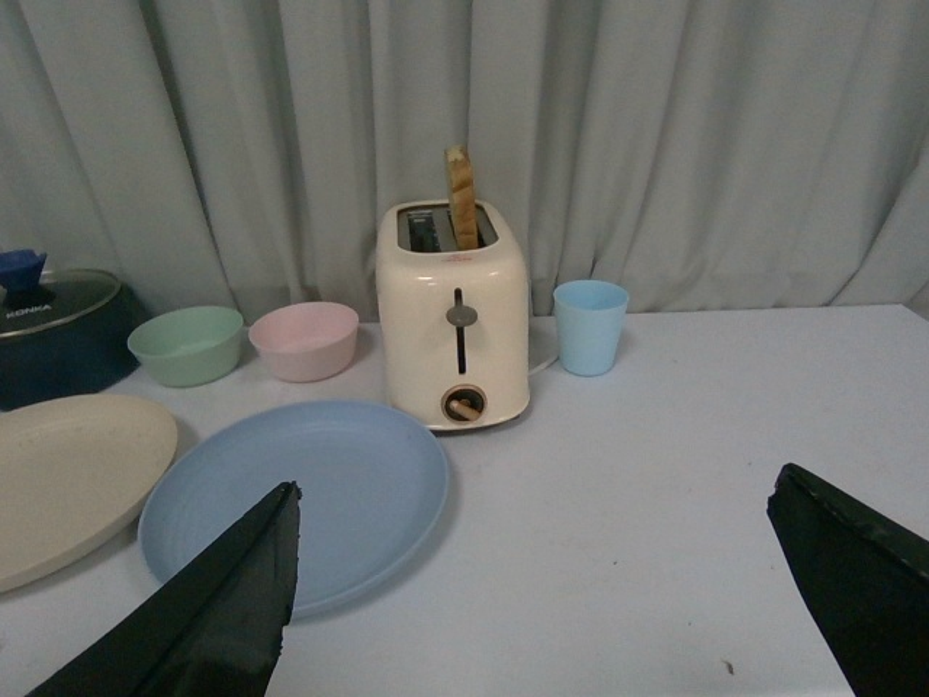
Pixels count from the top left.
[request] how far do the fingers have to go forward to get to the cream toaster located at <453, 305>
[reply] 35 cm
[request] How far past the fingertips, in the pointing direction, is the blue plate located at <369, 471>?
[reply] 30 cm
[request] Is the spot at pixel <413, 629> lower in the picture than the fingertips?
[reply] Yes
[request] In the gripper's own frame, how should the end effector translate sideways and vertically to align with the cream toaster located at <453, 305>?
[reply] Left: 2 cm and down: 13 cm
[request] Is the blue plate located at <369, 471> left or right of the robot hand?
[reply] Left
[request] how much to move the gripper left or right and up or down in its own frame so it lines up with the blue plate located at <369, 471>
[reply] Left: 9 cm and down: 26 cm
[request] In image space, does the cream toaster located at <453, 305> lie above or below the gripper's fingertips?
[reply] Above
